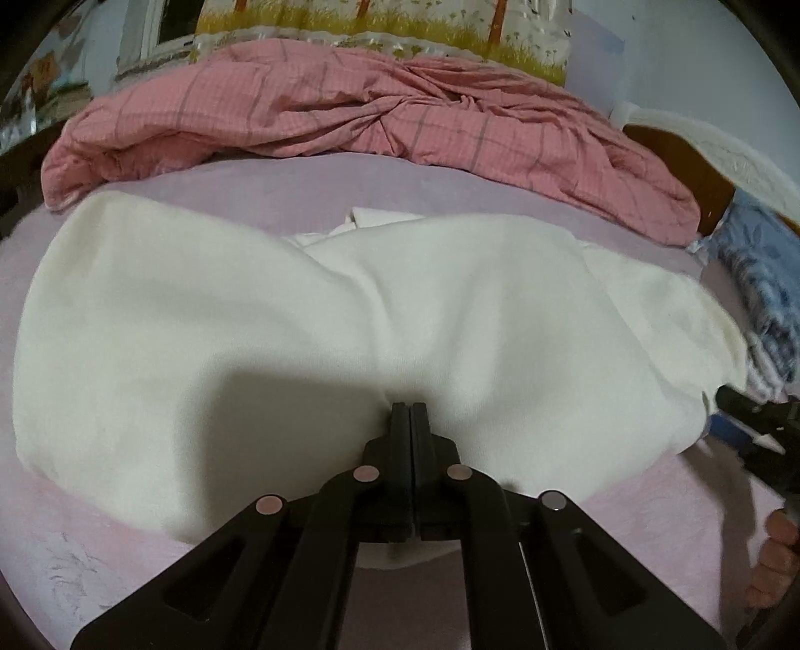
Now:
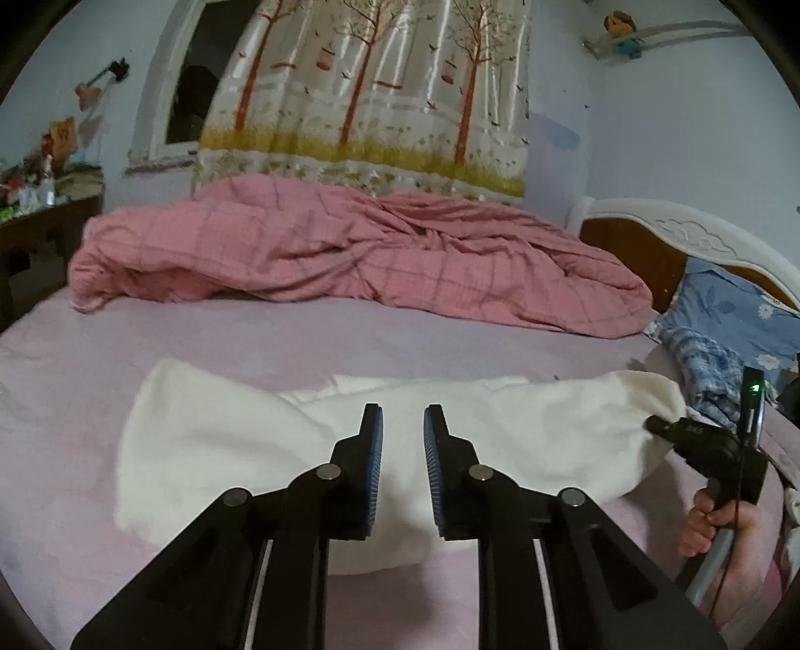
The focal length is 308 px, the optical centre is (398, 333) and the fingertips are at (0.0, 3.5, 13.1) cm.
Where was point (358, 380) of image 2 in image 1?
[386, 214]
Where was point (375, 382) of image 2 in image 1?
[410, 216]
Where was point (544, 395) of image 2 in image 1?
[636, 272]
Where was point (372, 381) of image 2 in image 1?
[406, 215]
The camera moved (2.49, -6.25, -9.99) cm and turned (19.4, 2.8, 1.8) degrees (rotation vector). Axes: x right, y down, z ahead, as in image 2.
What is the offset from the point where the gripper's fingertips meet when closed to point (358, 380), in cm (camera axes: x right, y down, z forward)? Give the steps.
In image 1: (386, 214)
Lens distortion: too large to triangulate
Estimated depth ≈ 31.9 cm
Right of the camera = (x − centre x) × depth ÷ focal length = (358 − 398) × 31.9 ÷ 308 = -4.1 cm
Down from the camera = (y − centre y) × depth ÷ focal length = (380 − 333) × 31.9 ÷ 308 = 4.9 cm
From the fingertips = (right, down, depth) − fingertips = (-4.1, 4.9, 31.9) − (0.0, 3.5, 13.1) = (-4.1, 1.4, 18.8) cm
Between the fingers? no
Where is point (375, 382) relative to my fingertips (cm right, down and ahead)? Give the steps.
In image 1: (410, 216)
Lens distortion: too large to triangulate
Estimated depth ≈ 31.9 cm
Right of the camera = (x − centre x) × depth ÷ focal length = (375 − 398) × 31.9 ÷ 308 = -2.4 cm
Down from the camera = (y − centre y) × depth ÷ focal length = (382 − 333) × 31.9 ÷ 308 = 5.1 cm
From the fingertips = (right, down, depth) − fingertips = (-2.4, 5.1, 31.9) − (0.0, 3.5, 13.1) = (-2.4, 1.6, 18.8) cm
Between the fingers? no
